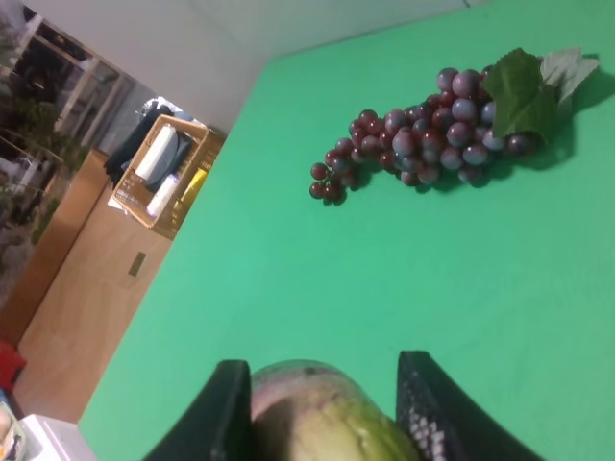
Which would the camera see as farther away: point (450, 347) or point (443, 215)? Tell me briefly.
I think point (443, 215).
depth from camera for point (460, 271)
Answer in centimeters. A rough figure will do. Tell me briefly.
43 cm, roughly.
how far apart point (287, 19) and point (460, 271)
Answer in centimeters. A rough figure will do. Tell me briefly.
Approximately 47 cm.
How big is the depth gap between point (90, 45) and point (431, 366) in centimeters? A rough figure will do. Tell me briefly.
I'd say 100 cm.
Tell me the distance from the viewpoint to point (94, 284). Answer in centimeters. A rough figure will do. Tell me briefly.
The depth is 305 cm.
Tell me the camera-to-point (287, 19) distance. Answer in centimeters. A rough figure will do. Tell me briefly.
The camera is 76 cm from point (287, 19).
